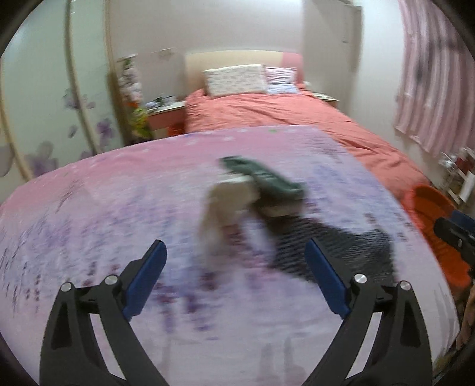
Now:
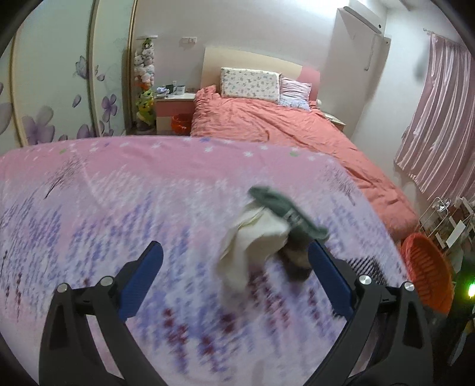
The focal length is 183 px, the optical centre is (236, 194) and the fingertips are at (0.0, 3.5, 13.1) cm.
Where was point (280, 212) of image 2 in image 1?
[249, 173]
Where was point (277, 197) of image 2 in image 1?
[246, 162]
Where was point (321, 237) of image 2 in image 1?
[294, 190]
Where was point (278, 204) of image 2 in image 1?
[245, 167]
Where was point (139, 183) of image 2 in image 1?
[133, 181]
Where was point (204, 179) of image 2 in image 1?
[189, 166]
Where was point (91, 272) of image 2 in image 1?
[98, 255]
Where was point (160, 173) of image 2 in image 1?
[150, 169]
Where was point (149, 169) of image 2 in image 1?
[141, 169]
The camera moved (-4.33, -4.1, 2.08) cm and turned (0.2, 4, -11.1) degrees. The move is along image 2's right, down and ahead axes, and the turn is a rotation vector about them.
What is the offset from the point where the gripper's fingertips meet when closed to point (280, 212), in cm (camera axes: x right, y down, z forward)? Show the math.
Same point in image 1: (249, 173)
Lens distortion: small
Without the rotation = (249, 173) rotated by (-0.2, -4, 11.1) degrees = (240, 175)
Shift in x = 240 - 280 = -40 px
Pixels from centre = 240 - 236 = 4 px
Depth = (focal length × move right - pixels from centre × move ahead) / shift = (183 × (-4.33) - 4 × 2.08) / (-40) = (-792.39 - 8.32) / (-40) = -800.71 / (-40) = 20.0 cm
Right of the camera ≈ 5.0 cm
Down from the camera ≈ 2.1 cm
Offset = (right, down, depth) - fingertips = (5.0, 2.1, 20.0) - (0.0, 3.5, 13.1) = (5.0, -1.4, 6.9) cm
Would closing now pinch that exact spot? no
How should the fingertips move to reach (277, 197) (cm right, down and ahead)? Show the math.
Same point in image 1: (246, 162)
Lens distortion: small
Without the rotation = (246, 162) rotated by (-0.2, -4, 11.1) degrees = (239, 164)
Shift in x = 239 - 277 = -38 px
Pixels from centre = 239 - 236 = 3 px
Depth = (focal length × move right - pixels from centre × move ahead) / shift = (183 × (-4.33) - 3 × 2.08) / (-38) = (-792.39 - 6.24) / (-38) = -798.63 / (-38) = 21.0 cm
Right of the camera = (x - centre x) × depth / focal length = (277 - 236) × 21.0 / 183 = 4.7 cm
Down from the camera = (y - centre y) × depth / focal length = (197 - 194) × 21.0 / 183 = 0.3 cm
Offset = (right, down, depth) - fingertips = (4.7, 0.3, 21.0) - (0.0, 3.5, 13.1) = (4.7, -3.2, 7.9) cm
Would closing now pinch that exact spot? no
